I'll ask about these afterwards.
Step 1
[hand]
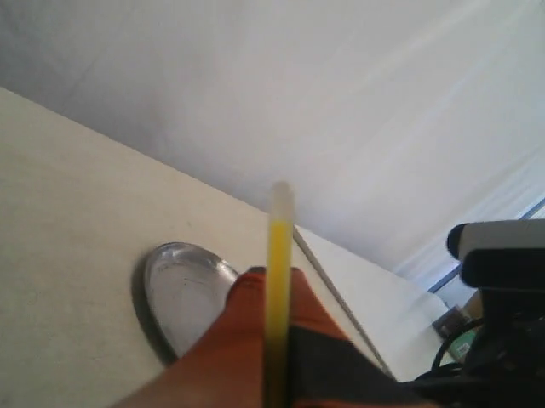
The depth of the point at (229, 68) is 36.5 inches.
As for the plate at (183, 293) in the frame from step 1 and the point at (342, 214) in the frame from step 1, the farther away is the point at (342, 214) in the frame from step 1.
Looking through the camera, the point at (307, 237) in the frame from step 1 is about 48.2 inches away.
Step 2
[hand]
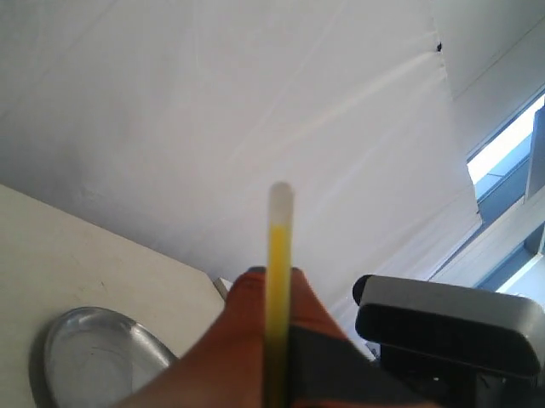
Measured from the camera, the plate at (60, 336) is 19.8 inches away.
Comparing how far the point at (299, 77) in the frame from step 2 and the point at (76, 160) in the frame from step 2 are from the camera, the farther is the point at (299, 77) in the frame from step 2.
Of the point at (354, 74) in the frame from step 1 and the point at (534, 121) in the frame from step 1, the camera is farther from the point at (534, 121) in the frame from step 1.
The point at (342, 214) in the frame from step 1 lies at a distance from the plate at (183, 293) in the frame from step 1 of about 41.3 inches.
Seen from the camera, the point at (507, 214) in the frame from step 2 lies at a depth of 175.2 inches.
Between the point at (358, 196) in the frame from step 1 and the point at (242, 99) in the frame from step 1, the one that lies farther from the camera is the point at (358, 196) in the frame from step 1.
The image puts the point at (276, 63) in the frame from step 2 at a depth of 39.8 inches.
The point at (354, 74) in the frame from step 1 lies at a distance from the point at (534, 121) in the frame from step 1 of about 42.1 inches.
